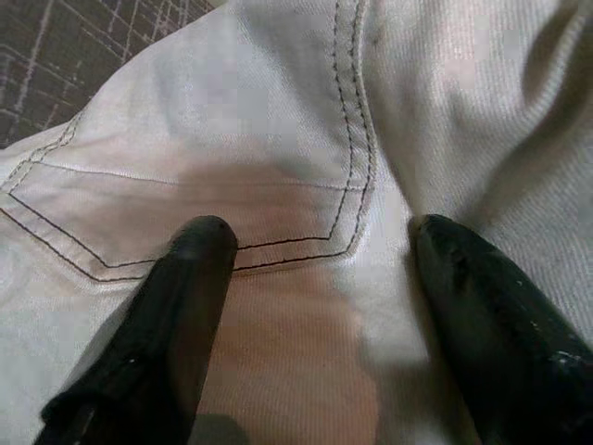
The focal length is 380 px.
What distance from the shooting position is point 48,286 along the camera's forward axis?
104mm

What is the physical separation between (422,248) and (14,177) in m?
0.135

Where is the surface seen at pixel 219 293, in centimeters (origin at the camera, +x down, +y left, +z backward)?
(1.8, 1.8, -8.9)

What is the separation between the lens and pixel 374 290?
9.7 centimetres

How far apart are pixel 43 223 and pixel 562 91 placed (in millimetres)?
138

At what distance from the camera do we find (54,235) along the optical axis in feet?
0.365

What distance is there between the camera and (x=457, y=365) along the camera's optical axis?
0.079 m

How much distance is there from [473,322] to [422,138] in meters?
0.044

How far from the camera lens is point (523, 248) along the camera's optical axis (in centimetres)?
8.0

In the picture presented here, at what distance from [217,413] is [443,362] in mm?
52

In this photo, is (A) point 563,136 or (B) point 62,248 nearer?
(A) point 563,136

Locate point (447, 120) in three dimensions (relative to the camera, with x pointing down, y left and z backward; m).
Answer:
(-0.022, -0.034, -0.085)

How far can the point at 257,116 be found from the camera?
115 millimetres

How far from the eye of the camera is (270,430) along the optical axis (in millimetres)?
79

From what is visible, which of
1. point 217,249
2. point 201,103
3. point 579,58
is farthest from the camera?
point 201,103

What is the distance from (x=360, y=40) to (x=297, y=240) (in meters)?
0.053

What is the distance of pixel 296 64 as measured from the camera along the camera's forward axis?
0.104m

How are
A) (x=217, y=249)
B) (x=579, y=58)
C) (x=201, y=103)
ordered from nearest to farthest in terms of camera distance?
(x=579, y=58)
(x=217, y=249)
(x=201, y=103)

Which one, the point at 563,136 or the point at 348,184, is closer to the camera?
the point at 563,136

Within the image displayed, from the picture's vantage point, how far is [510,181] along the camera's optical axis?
0.267 ft

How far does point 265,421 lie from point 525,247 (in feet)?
0.218

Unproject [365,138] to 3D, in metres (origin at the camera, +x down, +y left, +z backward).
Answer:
(-0.021, -0.019, -0.102)
